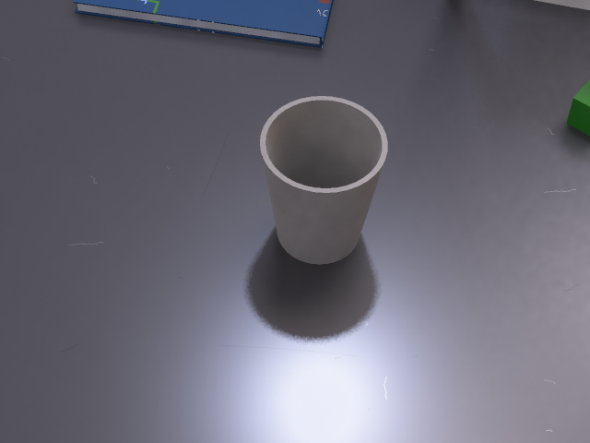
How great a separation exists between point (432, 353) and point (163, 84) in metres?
0.252

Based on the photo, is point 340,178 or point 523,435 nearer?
point 523,435

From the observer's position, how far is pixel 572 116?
81.7 cm

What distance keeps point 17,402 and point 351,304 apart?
0.619 ft

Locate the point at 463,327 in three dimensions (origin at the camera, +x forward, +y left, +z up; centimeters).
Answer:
(72.9, -9.3, -5.8)

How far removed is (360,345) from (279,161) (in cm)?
11.2

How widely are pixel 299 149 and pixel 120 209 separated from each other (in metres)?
0.113

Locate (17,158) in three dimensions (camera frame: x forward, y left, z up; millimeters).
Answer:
(796, 166, 38)

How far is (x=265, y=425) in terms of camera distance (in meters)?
0.689

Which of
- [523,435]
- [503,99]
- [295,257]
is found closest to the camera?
[523,435]

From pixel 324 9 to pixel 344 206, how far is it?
0.210 meters

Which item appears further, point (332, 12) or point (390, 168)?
point (332, 12)

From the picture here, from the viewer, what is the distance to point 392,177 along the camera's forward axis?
79.3 cm

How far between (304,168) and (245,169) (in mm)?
50

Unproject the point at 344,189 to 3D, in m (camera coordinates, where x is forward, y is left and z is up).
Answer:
(0.687, -0.026, 0.016)

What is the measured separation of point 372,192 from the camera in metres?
0.715

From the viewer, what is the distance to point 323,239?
2.389ft

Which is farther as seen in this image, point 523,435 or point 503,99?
point 503,99

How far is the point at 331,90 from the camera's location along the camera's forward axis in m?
0.836

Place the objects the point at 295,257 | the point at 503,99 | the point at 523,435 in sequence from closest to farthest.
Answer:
1. the point at 523,435
2. the point at 295,257
3. the point at 503,99

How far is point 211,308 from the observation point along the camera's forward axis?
73.3 cm

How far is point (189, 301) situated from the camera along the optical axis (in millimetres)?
735

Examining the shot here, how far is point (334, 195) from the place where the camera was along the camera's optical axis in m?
0.688
